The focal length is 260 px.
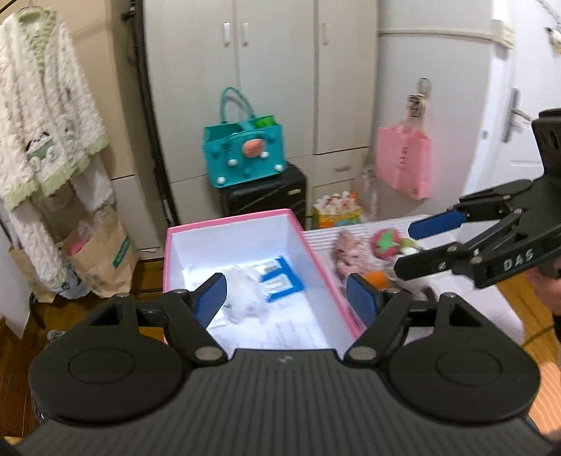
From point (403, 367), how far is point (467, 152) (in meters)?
0.99

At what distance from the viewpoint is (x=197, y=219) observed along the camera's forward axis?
3.955 ft

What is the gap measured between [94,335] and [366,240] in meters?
0.54

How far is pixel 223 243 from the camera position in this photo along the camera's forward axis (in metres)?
0.43

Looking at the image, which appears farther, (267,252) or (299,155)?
(299,155)

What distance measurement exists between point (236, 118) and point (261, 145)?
222 millimetres

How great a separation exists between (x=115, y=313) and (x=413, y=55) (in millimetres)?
1261

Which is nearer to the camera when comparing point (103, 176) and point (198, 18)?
point (198, 18)

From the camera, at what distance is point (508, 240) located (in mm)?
108

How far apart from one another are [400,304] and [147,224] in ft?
4.49

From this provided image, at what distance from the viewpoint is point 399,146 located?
104.1 cm

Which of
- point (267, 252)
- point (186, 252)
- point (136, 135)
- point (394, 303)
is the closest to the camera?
point (394, 303)

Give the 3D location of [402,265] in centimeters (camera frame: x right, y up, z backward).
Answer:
(8.4, -3.4, -17.1)

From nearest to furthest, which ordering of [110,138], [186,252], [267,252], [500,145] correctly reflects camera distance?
[186,252] < [267,252] < [500,145] < [110,138]

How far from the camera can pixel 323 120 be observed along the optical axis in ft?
3.86

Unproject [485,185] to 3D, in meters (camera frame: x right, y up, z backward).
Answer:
(0.812, 0.125, -0.819)

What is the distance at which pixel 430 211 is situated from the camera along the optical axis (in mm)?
1014

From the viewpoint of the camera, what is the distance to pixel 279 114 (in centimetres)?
108.4

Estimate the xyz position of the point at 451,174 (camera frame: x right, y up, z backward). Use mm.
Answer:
(653, 163, -858)

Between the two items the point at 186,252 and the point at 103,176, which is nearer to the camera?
the point at 186,252

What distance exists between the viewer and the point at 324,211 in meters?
1.39

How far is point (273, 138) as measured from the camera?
931 mm

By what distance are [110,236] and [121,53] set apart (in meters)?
0.81
